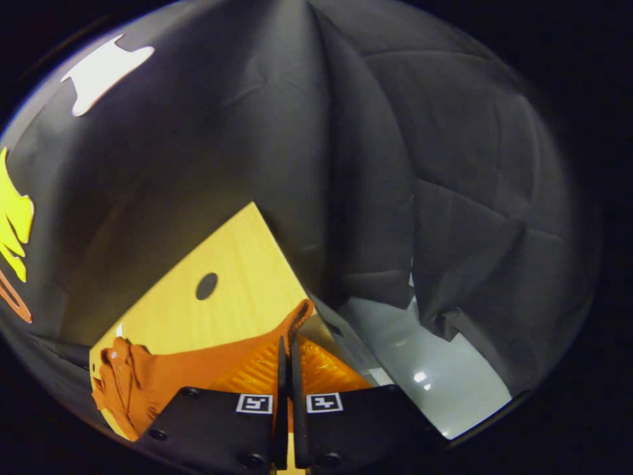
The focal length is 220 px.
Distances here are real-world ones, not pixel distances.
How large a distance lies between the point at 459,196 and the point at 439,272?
0.306 meters

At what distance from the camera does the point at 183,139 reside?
262mm

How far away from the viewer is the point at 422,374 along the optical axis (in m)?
0.652

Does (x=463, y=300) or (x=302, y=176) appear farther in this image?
(x=463, y=300)

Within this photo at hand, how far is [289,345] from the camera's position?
11.3 cm

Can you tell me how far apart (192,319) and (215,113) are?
37.9cm

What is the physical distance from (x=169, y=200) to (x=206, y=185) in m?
0.079

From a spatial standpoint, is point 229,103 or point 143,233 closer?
point 229,103

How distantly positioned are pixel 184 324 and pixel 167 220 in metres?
0.229

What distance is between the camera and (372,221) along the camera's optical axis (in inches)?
22.39

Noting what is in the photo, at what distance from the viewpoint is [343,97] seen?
0.316 meters

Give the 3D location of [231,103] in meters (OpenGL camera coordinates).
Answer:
(-0.131, 0.255, -0.263)

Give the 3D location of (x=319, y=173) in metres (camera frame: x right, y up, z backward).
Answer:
(0.009, 0.145, -0.409)

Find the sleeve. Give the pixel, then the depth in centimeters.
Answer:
[194, 370], 18.6 centimeters

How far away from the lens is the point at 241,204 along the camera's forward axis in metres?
0.407

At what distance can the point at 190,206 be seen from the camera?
1.147 feet

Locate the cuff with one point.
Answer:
[297, 313]

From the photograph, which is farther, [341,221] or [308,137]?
[341,221]

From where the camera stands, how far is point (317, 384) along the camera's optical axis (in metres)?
0.078
